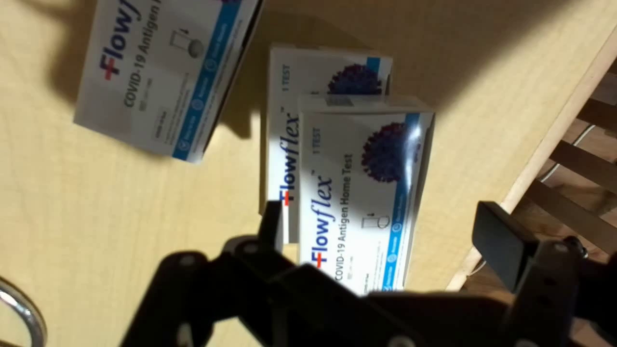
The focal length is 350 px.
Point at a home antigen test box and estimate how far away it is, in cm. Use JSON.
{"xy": [365, 135], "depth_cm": 16.6}
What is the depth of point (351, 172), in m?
0.174
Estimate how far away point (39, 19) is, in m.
0.182
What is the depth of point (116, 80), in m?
0.172
